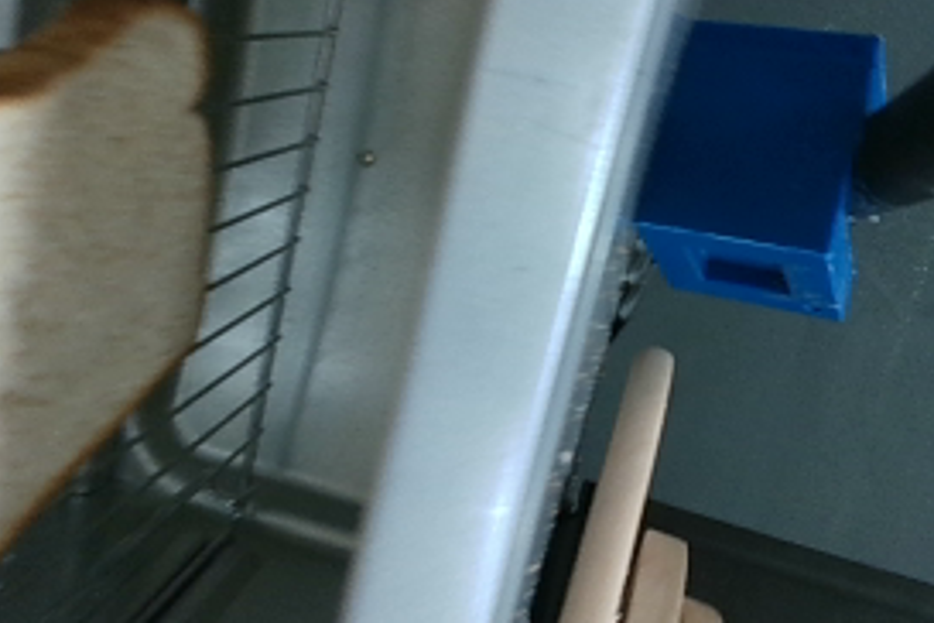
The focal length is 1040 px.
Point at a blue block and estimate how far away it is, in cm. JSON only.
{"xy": [744, 193], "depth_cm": 20.9}
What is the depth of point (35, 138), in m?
0.175
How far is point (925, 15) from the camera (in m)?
0.452
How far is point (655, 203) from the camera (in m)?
0.214
